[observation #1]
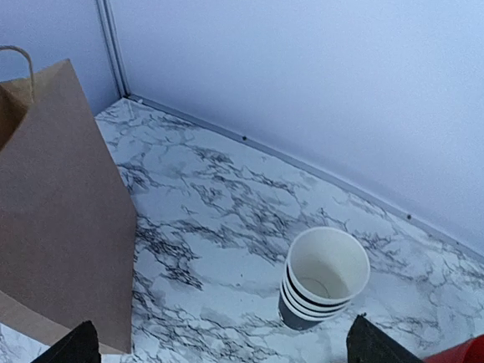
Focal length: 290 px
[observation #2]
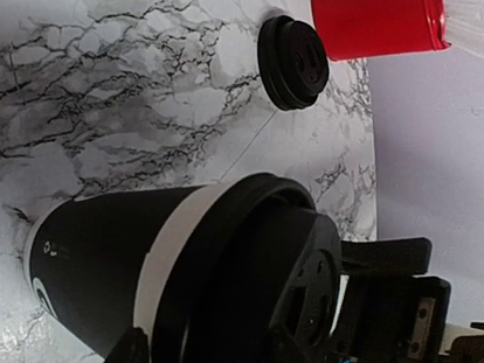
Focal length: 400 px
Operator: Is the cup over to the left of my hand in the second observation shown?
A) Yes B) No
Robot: B
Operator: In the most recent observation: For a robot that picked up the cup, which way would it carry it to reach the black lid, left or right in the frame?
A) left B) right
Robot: A
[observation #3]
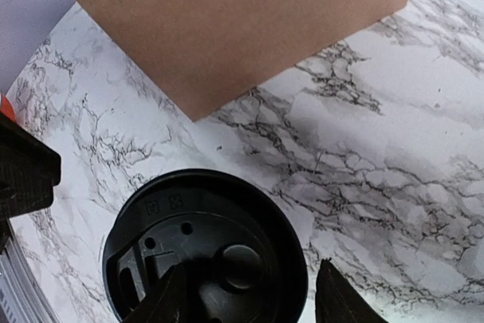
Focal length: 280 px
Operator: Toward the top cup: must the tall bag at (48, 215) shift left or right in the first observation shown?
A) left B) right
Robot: B
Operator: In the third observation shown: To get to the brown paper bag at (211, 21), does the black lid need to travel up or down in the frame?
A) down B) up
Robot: B
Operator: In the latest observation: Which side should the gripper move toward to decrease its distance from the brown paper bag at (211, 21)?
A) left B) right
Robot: A
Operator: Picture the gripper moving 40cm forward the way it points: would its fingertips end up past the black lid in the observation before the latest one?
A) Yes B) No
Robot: A
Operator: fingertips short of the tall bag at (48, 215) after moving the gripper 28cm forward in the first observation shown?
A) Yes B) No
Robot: B
